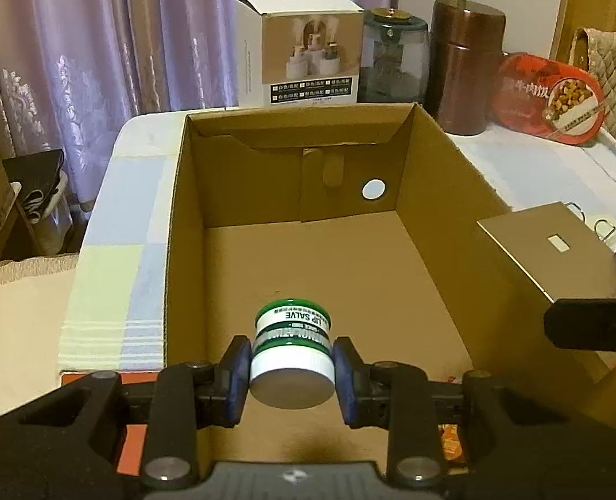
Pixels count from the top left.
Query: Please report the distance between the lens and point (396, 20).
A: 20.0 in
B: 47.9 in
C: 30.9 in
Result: A
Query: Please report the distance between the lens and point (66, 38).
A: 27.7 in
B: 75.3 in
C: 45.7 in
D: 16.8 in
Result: C
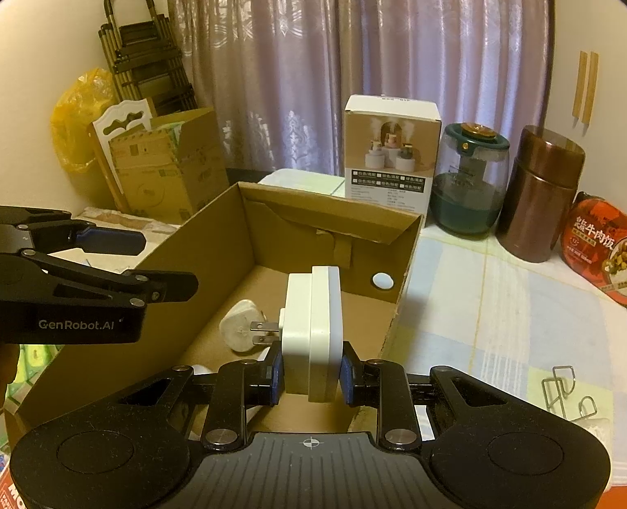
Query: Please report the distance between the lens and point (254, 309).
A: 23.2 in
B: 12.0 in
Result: B
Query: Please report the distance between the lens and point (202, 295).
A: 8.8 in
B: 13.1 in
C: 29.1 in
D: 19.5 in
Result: B
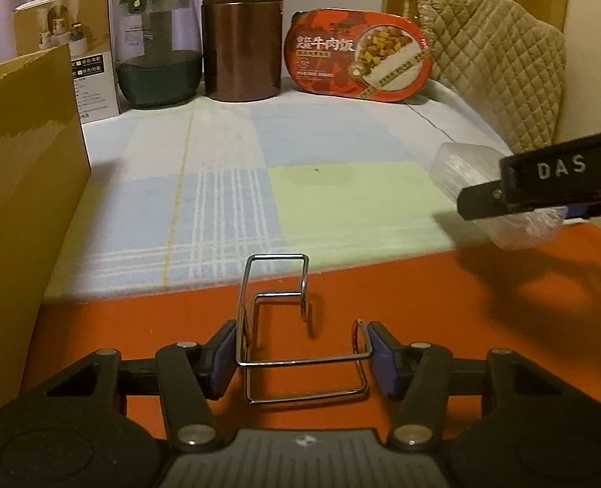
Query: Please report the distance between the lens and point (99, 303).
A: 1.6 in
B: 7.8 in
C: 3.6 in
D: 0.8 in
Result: B
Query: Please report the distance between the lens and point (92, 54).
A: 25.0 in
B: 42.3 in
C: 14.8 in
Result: C
